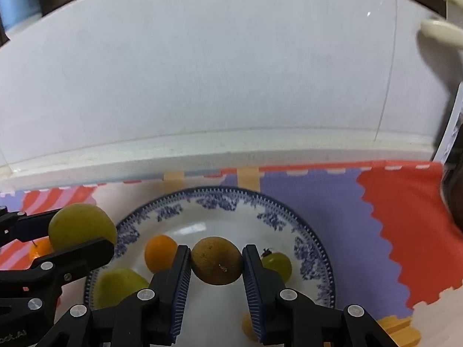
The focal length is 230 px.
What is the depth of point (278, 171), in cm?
25.8
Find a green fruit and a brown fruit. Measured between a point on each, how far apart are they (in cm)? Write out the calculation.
Green fruit: pixel (77, 223), depth ≈ 12.3 cm
Brown fruit: pixel (216, 258), depth ≈ 10.8 cm
Offset across the image ≈ 8.7 cm
Depth offset = 12.3 - 10.8 = 1.5 cm
Straight-line distance = √(offset across the image² + depth offset²) = √(8.7² + 1.5²) = 8.8 cm
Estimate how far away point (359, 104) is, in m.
0.216
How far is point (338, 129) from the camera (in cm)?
24.1
